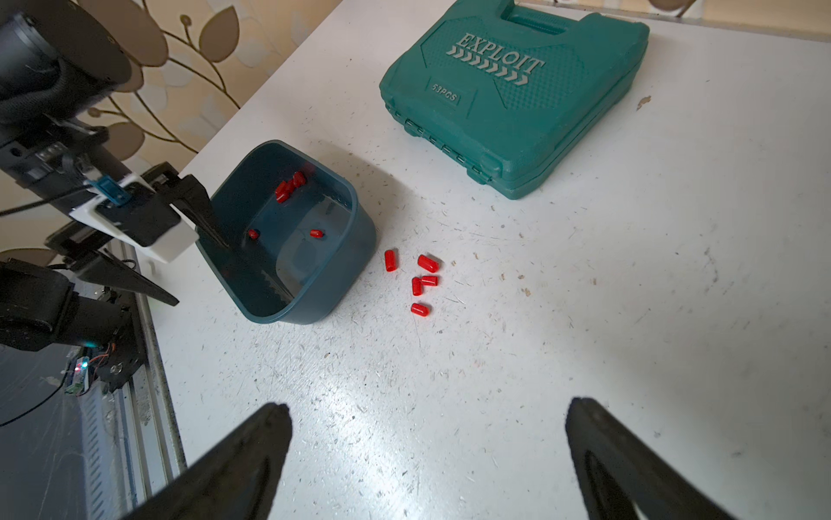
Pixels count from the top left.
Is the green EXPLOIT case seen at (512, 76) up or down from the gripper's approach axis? Up
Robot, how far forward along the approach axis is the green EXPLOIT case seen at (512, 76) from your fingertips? 11.0 in
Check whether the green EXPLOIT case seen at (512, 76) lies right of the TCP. Yes
